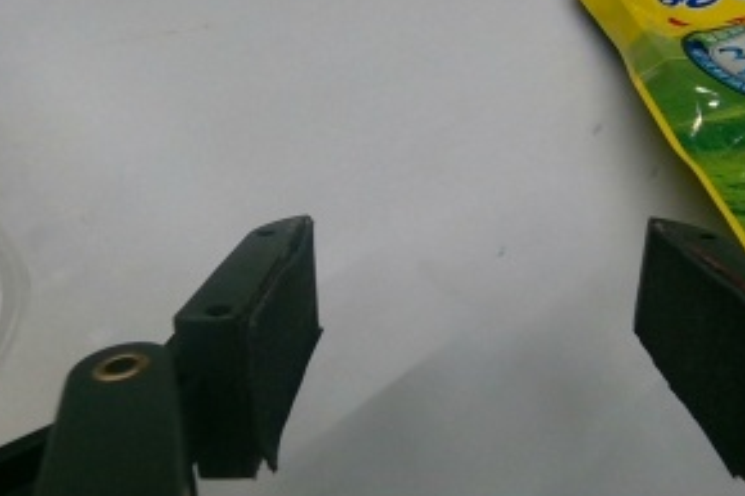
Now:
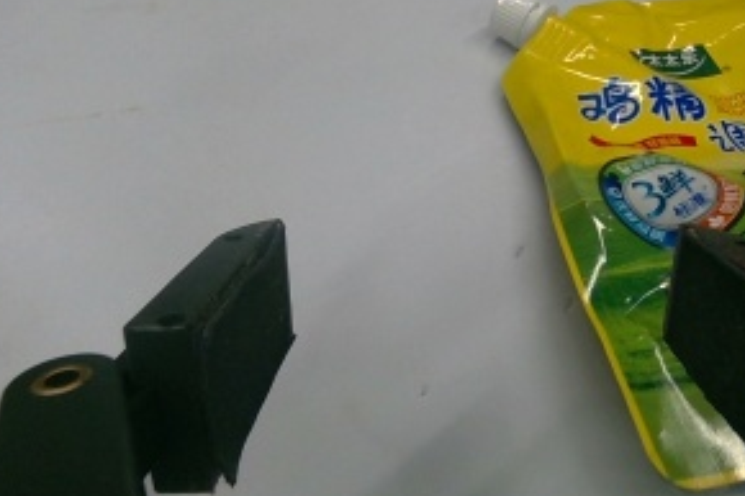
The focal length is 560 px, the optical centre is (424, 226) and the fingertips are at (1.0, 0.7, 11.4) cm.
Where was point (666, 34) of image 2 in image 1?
out of view
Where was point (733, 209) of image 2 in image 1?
out of view
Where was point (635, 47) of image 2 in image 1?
out of view
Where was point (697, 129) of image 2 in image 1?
out of view
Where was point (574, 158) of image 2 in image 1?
[654, 29]
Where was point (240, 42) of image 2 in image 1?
out of view
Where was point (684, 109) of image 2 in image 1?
out of view
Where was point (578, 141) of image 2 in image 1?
[656, 21]
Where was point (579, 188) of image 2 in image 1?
[662, 51]
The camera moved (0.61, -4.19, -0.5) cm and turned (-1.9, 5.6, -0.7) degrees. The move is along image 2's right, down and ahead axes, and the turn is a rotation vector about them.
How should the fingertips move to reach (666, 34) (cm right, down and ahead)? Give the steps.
Match in image 1: out of view, so can't triangulate
Estimated depth ≈ 23.1 cm
Right of the camera = (x - centre x) * depth / focal length = (666 - 424) * 23.1 / 560 = 10.0 cm
Down from the camera = (y - centre y) * depth / focal length = (34 - 226) * 23.1 / 560 = -7.9 cm
From the fingertips = (right, down, depth) - fingertips = (10.0, -7.9, 23.1) - (1.0, 0.7, 11.4) = (9.0, -8.6, 11.7) cm
Is that point where the fingertips would close? no
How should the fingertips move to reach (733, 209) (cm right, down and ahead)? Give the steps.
Match in image 1: out of view, so can't triangulate
Estimated depth ≈ 15.1 cm
Right of the camera = (x - centre x) * depth / focal length = (733 - 424) * 15.1 / 560 = 8.3 cm
Down from the camera = (y - centre y) * depth / focal length = (209 - 226) * 15.1 / 560 = -0.5 cm
From the fingertips = (right, down, depth) - fingertips = (8.3, -0.5, 15.1) - (1.0, 0.7, 11.4) = (7.3, -1.2, 3.7) cm
Is that point where the fingertips would close? no
